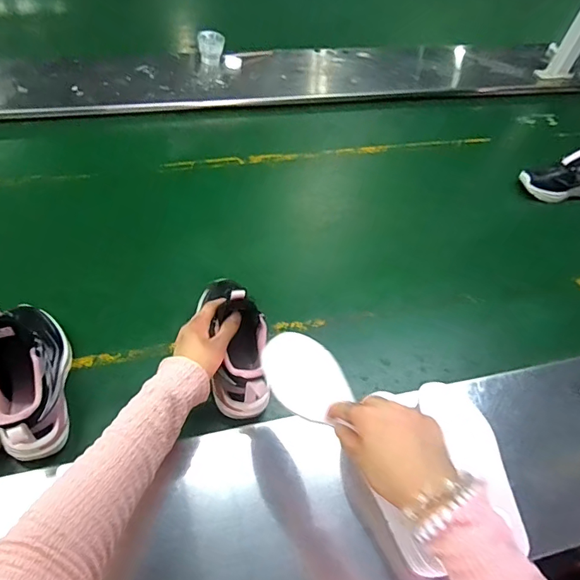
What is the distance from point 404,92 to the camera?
4.234 feet

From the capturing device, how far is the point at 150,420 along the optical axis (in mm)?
436

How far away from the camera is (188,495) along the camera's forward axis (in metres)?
0.482

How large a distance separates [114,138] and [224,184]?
26.8 cm

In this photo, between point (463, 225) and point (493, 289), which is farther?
point (463, 225)

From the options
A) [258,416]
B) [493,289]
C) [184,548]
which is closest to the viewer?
[184,548]

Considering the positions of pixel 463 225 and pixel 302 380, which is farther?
pixel 463 225

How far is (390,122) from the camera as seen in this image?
1215 millimetres

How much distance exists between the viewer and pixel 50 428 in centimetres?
49.1

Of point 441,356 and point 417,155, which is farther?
point 417,155

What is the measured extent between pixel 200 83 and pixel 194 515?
98.4cm

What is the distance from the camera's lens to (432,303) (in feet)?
2.577

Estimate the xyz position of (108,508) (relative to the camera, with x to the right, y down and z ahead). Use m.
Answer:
(-0.164, 0.197, 0.359)

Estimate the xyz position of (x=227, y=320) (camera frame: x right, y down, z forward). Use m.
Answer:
(-0.081, 0.042, 0.556)

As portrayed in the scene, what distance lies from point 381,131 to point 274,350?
87.2 cm

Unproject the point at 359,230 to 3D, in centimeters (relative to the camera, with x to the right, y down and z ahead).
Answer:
(13.2, -10.6, 91.5)

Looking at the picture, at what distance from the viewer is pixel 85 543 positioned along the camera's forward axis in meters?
0.331

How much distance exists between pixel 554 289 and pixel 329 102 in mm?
695

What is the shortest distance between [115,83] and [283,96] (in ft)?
1.298

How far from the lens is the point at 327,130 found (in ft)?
3.858

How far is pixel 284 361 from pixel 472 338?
407 millimetres

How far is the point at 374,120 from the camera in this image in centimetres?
121.0

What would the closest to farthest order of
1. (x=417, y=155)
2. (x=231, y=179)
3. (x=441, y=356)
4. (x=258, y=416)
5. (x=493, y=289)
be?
(x=258, y=416) < (x=441, y=356) < (x=493, y=289) < (x=231, y=179) < (x=417, y=155)
